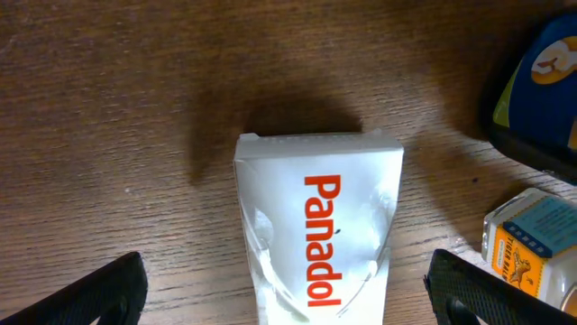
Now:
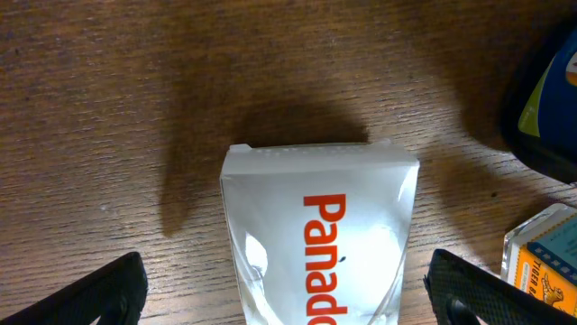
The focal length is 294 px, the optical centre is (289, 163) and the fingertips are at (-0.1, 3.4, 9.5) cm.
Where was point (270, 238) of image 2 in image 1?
[275, 213]
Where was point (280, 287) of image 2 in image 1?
[284, 255]
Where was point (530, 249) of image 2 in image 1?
[505, 228]
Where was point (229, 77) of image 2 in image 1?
[239, 74]
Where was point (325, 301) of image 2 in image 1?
[323, 267]
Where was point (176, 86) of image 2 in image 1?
[193, 82]
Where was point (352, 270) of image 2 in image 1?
[346, 241]
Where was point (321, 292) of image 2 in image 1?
[319, 260]
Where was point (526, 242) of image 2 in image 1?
[502, 222]
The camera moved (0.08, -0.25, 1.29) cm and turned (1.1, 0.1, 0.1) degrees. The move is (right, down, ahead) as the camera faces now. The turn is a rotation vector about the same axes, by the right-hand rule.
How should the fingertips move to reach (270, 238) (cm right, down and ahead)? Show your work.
In image 1: (275, 213)
Lens distortion: small
Corrected for the turn = (275, 213) rotated by (-1.1, -0.1, -0.1) degrees = (275, 219)
Parallax in y = 219 − 238 = -19 px
Pixels from centre = 219 − 163 = 56 px
Depth = (focal length × move down − pixels from centre × move ahead) / parallax = (294 × (-0.25) − 56 × 1.29) / (-19) = (-73.5 − 72.24) / (-19) = -145.74 / (-19) = 7.7 cm
Right of the camera = (x − centre x) × depth / focal length = (270 − 289) × 7.7 / 294 = -0.5 cm
Down from the camera = (y − centre y) × depth / focal length = (238 − 163) × 7.7 / 294 = 2.0 cm
From the fingertips = (right, down, depth) − fingertips = (-0.5, 2.0, 7.7) − (-0.1, 3.4, 9.5) = (-0.4, -1.4, -1.8) cm
Would closing now pinch that exact spot? no
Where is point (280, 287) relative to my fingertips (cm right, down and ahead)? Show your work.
In image 1: (284, 255)
Lens distortion: small
Corrected for the turn = (284, 255) rotated by (-1.1, -0.1, -0.1) degrees = (284, 261)
Parallax in y = 261 − 287 = -26 px
Pixels from centre = 261 − 163 = 98 px
Depth = (focal length × move down − pixels from centre × move ahead) / parallax = (294 × (-0.25) − 98 × 1.29) / (-26) = (-73.5 − 126.42) / (-26) = -199.92 / (-26) = 7.7 cm
Right of the camera = (x − centre x) × depth / focal length = (280 − 289) × 7.7 / 294 = -0.2 cm
Down from the camera = (y − centre y) × depth / focal length = (287 − 163) × 7.7 / 294 = 3.2 cm
From the fingertips = (right, down, depth) − fingertips = (-0.2, 3.2, 7.7) − (-0.1, 3.4, 9.5) = (-0.1, -0.2, -1.8) cm
Would closing now pinch that exact spot? yes
